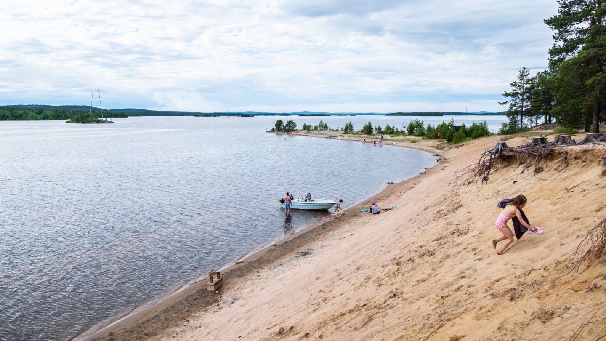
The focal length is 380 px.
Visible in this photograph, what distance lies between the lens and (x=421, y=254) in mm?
11141

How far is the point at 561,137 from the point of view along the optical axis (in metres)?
15.0

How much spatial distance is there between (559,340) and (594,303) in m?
0.89

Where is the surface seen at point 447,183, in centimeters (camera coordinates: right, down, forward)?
(959, 88, 2508)

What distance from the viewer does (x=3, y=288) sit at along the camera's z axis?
652 inches

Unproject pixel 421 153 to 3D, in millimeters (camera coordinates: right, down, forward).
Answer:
(21577, -3028, 69062)

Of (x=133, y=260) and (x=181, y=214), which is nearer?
(x=133, y=260)

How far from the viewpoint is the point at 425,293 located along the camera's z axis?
8.16 m

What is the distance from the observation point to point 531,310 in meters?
5.76

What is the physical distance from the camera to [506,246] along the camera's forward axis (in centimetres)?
838

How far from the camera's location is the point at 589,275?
5973 mm

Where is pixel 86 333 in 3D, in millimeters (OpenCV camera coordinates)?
(-7660, 5769, 13414)

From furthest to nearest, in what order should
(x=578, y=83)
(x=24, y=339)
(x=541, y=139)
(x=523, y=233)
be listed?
(x=578, y=83)
(x=541, y=139)
(x=24, y=339)
(x=523, y=233)

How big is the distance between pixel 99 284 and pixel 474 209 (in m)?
16.0

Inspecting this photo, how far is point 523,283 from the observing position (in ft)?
22.0

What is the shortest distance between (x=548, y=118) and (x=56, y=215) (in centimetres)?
8178

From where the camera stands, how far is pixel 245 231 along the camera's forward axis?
24.2 m

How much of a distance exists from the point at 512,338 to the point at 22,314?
1674 centimetres

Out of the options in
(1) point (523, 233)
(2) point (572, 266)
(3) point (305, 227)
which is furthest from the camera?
(3) point (305, 227)

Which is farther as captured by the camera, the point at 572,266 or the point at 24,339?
the point at 24,339

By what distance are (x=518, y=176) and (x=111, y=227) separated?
23.9 metres

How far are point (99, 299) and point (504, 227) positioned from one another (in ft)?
50.3

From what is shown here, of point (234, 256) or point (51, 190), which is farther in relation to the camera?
point (51, 190)
